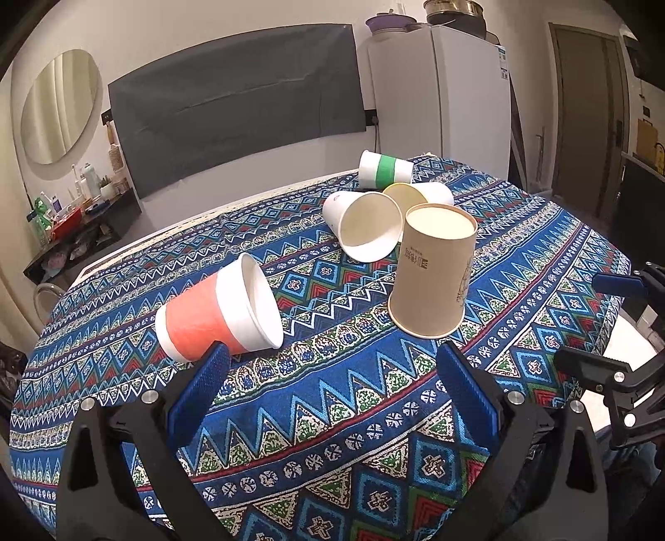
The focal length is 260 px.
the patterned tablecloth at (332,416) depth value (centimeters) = 14.8
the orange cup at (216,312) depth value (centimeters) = 15.9
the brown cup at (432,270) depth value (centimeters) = 15.7
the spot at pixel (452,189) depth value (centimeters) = 43.0
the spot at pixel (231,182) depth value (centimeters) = 106.2
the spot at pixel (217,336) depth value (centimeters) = 16.1
